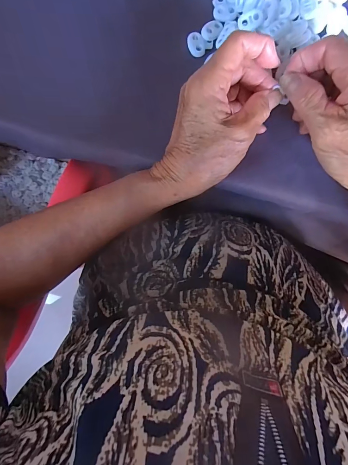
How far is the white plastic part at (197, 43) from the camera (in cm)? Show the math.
Endpoints: (196, 32), (196, 57)
Actual size ≈ 2.4 cm
Size in pixels = 57 - 32 = 25 px
Focal length ≈ 290 px
Distance = focal length · actual size / size in pixels = 290 · 2.4 / 25 = 27.8 cm
